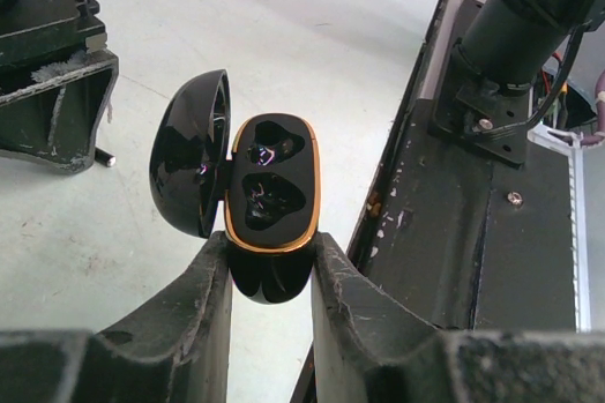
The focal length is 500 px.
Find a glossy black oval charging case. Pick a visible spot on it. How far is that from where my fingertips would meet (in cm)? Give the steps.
Where the fingertips would meet: pixel (277, 242), depth ≈ 14.9 cm
Glossy black oval charging case: pixel (266, 183), depth ≈ 12.5 cm
Forward = object depth - fingertip depth = 12.5 - 14.9 = -2.4 cm
Right of the fingertips ≈ -0.2 cm
Down from the fingertips ≈ -1.8 cm
Total distance = sqrt(forward^2 + right^2 + down^2) = sqrt((-2.4)^2 + (-0.2)^2 + (-1.8)^2) = 3.0 cm
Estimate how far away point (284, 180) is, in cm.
12.4
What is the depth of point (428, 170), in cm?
31.8
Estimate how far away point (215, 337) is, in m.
0.090
